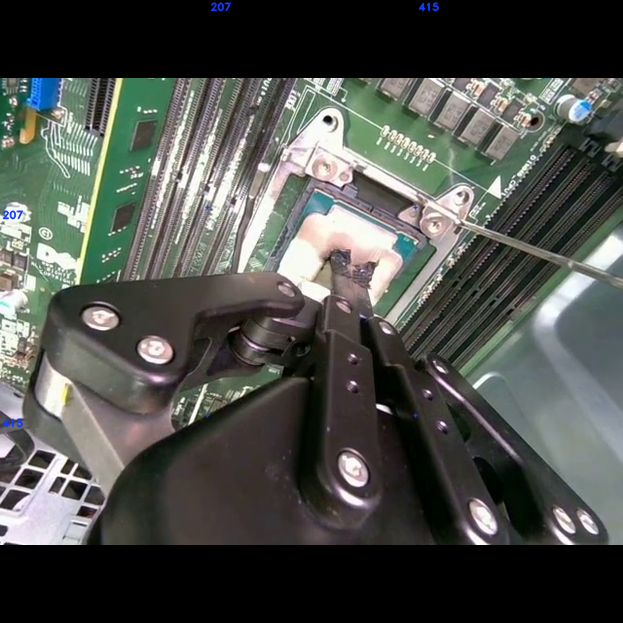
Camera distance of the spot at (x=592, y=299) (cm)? 15.4
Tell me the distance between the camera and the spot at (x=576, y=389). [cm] 14.4
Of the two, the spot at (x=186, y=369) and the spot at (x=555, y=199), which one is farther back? spot at (x=555, y=199)
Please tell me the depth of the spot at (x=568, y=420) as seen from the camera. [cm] 14.2
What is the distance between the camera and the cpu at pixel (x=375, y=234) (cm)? 14.6
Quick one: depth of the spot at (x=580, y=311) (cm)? 15.6
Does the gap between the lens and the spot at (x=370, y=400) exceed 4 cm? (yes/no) yes
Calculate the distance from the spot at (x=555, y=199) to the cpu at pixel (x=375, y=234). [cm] 6.6
